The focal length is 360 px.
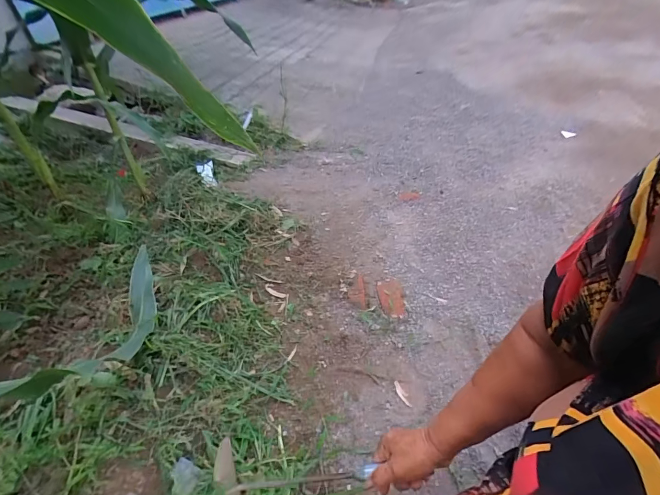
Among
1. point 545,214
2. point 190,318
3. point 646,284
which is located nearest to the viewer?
point 646,284

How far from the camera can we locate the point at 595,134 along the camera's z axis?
1.471m

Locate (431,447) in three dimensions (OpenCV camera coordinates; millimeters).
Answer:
(126, 248, 440)

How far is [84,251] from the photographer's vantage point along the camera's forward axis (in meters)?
1.036

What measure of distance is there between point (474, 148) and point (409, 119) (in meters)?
0.495

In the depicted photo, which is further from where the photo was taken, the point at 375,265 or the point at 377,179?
the point at 377,179

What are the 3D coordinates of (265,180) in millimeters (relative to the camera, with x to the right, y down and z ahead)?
(-263, -273, 1441)

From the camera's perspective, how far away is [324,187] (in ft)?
4.445

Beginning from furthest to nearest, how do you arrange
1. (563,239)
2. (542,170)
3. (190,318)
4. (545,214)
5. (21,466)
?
(542,170) > (545,214) > (563,239) > (190,318) > (21,466)

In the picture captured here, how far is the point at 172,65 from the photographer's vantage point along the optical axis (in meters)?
0.190

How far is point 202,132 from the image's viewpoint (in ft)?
6.291

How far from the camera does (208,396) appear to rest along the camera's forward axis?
0.649 meters

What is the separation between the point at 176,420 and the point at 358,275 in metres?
0.530

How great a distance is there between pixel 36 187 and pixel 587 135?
226.1 cm

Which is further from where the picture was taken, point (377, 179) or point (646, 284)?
point (377, 179)

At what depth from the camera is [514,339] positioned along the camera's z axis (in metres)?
0.382

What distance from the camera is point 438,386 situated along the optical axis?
2.302 ft

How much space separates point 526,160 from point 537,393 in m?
1.235

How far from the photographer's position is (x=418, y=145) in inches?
63.13

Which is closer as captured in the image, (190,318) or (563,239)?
(190,318)

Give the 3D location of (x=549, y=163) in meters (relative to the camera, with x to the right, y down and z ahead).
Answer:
(0.814, -0.313, 1.315)

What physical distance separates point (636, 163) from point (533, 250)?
0.664 m

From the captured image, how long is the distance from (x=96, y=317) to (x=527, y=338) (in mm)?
879
